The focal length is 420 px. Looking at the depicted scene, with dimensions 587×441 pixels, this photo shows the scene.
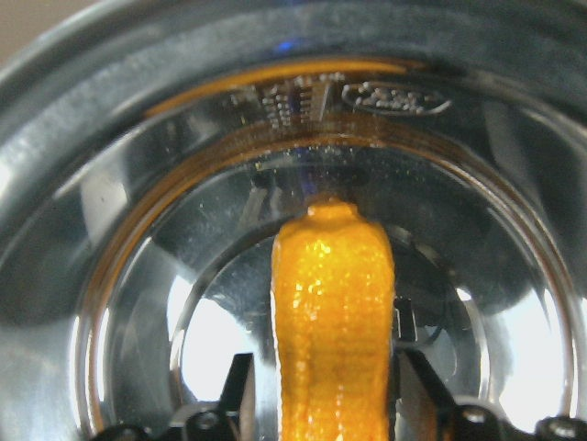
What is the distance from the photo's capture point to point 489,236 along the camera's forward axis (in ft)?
0.542

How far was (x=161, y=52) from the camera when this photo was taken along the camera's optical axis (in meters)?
0.094

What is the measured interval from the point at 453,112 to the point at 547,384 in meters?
0.118

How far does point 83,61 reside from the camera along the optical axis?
0.288 feet

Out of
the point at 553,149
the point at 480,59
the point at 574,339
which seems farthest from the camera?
the point at 574,339

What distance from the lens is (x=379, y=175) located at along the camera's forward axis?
16.6 cm

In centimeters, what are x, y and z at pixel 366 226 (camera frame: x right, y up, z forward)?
(2.2, -0.3, 13.8)

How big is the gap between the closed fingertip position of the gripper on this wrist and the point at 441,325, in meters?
0.056

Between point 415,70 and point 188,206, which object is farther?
point 188,206

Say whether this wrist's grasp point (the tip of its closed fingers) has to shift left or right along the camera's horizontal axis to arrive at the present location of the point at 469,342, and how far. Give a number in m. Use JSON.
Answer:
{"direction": "right", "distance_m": 0.062}

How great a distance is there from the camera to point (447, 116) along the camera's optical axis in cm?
12.5

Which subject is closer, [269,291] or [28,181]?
[28,181]

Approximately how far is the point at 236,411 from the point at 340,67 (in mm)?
92

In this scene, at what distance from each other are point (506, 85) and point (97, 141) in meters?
0.100

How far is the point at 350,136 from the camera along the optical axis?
0.153 m

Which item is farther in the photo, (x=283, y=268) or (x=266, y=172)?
(x=266, y=172)

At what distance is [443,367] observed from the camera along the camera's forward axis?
180 millimetres

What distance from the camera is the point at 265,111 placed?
0.430 ft

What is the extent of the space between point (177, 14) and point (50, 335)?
108mm

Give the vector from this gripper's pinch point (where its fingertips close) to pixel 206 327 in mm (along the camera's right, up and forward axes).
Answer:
(-50, 13, 22)

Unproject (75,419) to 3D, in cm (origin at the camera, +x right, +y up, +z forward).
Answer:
(-7.9, -7.1, 14.9)

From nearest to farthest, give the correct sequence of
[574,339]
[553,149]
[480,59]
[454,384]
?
[480,59] < [553,149] < [574,339] < [454,384]

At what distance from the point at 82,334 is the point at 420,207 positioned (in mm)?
135

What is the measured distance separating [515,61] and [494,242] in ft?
0.288

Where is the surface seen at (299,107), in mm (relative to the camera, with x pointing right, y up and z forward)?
(0, 34, 132)

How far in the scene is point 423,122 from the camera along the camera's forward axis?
134mm

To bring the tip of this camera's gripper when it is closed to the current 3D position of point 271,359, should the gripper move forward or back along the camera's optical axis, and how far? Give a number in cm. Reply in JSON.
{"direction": "forward", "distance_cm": 2.0}
